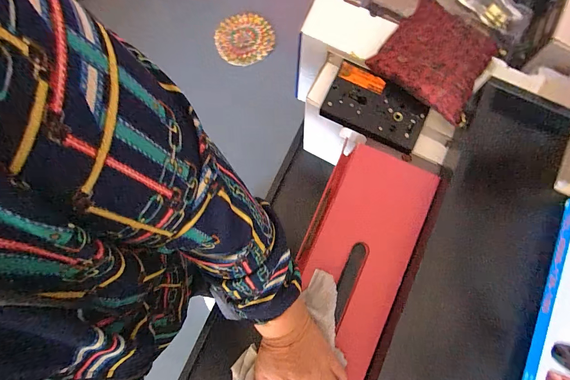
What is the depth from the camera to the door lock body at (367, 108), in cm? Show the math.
Opposite edges: (330, 85), (421, 129)
Real size across the line of sight ≈ 17.8 cm
Size in the image = √((421 − 330)² + (129 − 85)²) = 101 px
Focal length ≈ 290 px
Depth = focal length × real size ÷ size in the image = 290 × 17.8 ÷ 101 = 51.1 cm
